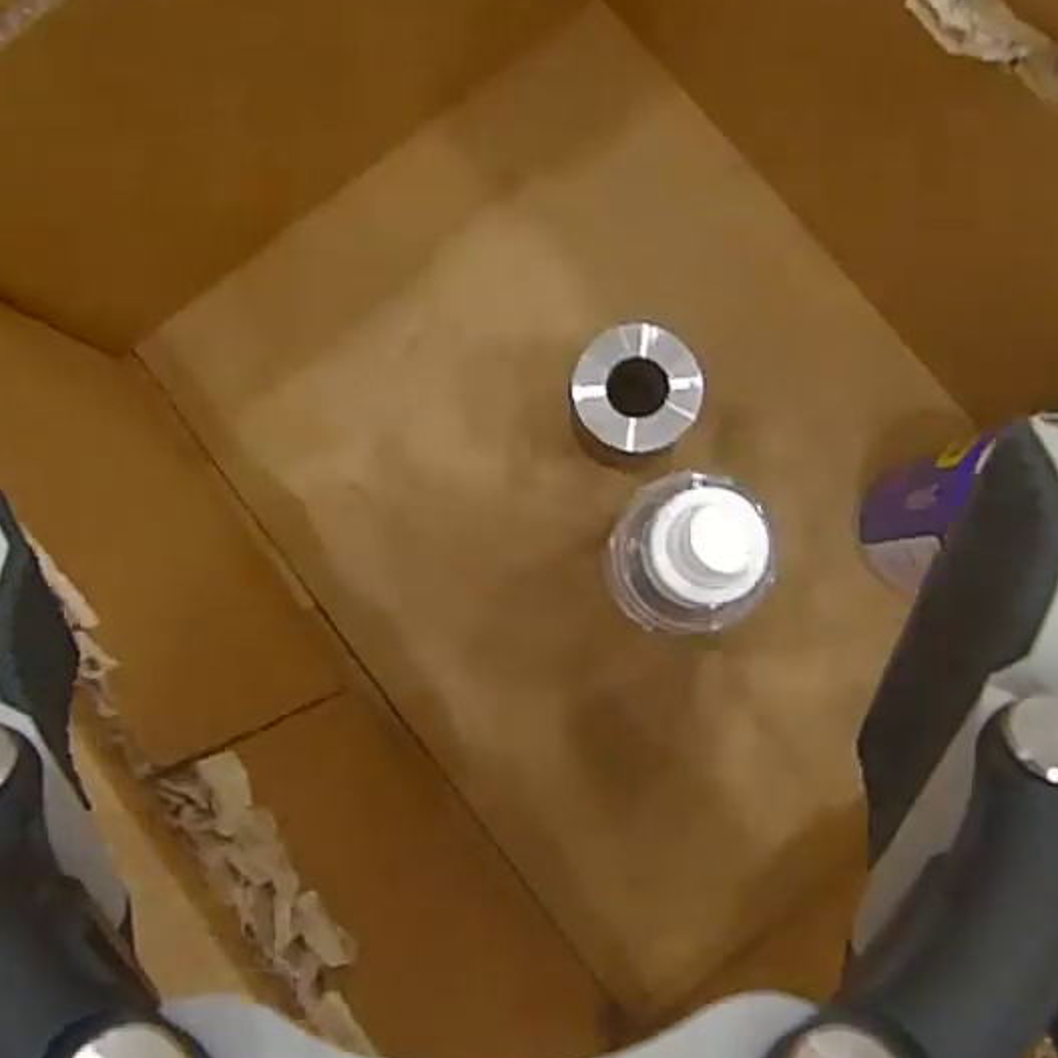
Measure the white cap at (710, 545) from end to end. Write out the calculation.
Real size ≈ 2.8 cm
Edge pixels: (643, 545), (769, 545)
Size in pixels = 769 - 643 = 126 px
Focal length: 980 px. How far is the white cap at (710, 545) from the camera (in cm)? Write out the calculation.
Distance = focal length × real size / size in pixels = 980 × 2.8 / 126 = 21.8 cm
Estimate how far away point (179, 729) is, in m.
0.205
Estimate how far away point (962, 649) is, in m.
0.090
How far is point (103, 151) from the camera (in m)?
0.260
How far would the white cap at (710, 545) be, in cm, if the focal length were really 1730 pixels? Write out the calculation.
Distance = focal length × real size / size in pixels = 1730 × 2.8 / 126 = 38.4 cm
